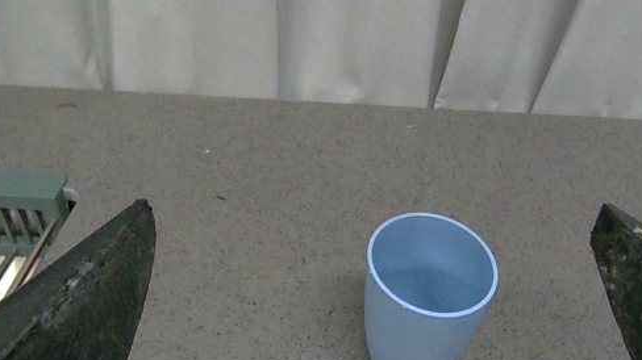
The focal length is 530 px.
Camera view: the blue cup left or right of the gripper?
Right.

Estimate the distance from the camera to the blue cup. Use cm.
37.0 centimeters.

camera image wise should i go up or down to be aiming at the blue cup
Down.

